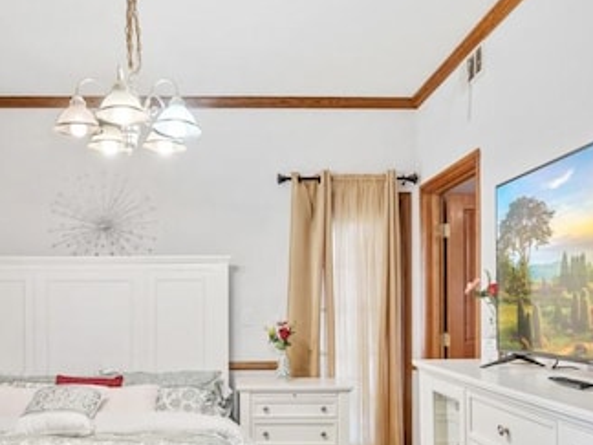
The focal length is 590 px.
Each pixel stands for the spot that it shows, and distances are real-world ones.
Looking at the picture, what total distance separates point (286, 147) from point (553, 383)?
2.71 metres

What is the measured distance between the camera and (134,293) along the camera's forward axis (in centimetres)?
383

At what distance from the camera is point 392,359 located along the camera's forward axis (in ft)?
13.7

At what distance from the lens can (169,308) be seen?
3853 mm

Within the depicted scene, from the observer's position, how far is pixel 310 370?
411cm

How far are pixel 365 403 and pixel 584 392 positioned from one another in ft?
7.89

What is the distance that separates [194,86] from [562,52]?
7.22 feet

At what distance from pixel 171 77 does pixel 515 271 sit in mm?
2360

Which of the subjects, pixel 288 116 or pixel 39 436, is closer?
pixel 39 436

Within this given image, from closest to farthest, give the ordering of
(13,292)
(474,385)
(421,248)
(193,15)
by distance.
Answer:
(474,385), (193,15), (13,292), (421,248)

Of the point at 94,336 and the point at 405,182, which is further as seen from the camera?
the point at 405,182

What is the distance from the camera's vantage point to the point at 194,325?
3.87 metres

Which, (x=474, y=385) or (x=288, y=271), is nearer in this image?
(x=474, y=385)

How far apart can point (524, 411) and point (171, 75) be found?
286 cm

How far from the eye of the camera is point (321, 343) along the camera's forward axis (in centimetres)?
418

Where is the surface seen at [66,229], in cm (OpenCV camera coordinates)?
(-163, 5, 400)

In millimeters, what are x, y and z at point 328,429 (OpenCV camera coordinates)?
(198, 1315, 3688)

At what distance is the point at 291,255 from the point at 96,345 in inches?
58.8

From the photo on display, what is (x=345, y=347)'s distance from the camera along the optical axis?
4.20 meters

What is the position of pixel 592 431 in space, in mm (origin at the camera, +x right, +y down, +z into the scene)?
(727, 533, 1579)

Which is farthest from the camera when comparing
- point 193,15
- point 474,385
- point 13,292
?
point 13,292

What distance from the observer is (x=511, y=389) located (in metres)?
1.97

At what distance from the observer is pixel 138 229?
4087mm
